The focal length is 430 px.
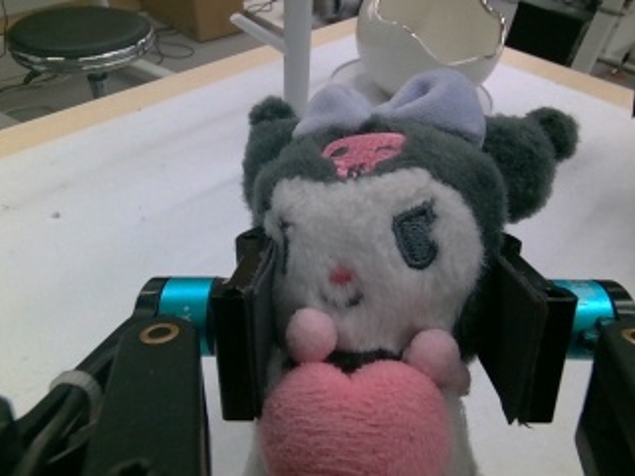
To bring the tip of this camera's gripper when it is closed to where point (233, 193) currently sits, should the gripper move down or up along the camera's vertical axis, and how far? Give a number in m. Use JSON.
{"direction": "up", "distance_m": 0.041}

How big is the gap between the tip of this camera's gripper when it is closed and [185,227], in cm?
21.0

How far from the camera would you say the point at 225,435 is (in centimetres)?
19.9

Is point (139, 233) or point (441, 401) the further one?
point (139, 233)

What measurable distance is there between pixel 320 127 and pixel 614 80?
2.52 meters

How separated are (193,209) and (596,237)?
295mm

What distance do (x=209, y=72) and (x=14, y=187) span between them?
26.3 centimetres

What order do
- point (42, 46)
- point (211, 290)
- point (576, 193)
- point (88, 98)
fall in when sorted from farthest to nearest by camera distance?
1. point (88, 98)
2. point (42, 46)
3. point (576, 193)
4. point (211, 290)

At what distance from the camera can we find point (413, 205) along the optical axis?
78mm

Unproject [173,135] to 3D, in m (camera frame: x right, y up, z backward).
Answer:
(-0.123, 0.088, -0.374)

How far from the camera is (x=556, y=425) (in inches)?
8.25

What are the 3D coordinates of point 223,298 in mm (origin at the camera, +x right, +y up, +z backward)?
(-16, -10, -72)

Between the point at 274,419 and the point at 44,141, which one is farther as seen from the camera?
the point at 44,141

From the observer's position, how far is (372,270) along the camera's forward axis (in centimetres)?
7.8

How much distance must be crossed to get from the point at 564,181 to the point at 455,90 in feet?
1.05

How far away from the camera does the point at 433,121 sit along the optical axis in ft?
0.30

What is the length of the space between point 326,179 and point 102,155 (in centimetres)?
32.2

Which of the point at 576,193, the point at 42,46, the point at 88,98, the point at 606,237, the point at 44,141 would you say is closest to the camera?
the point at 606,237

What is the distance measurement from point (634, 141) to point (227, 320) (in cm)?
48.8

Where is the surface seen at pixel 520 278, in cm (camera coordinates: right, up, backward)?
(3.7, -0.8, -7.8)

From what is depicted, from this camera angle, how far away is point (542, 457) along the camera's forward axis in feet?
0.65

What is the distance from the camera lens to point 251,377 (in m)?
0.07

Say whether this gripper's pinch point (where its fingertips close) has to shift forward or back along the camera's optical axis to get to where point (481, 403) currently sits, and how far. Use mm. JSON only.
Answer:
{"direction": "forward", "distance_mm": 103}

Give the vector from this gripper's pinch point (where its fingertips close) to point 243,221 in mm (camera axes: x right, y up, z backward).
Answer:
(-65, 19, -189)

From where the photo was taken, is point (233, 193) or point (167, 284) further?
point (233, 193)

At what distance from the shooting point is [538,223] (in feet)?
1.05

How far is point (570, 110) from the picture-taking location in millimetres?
455
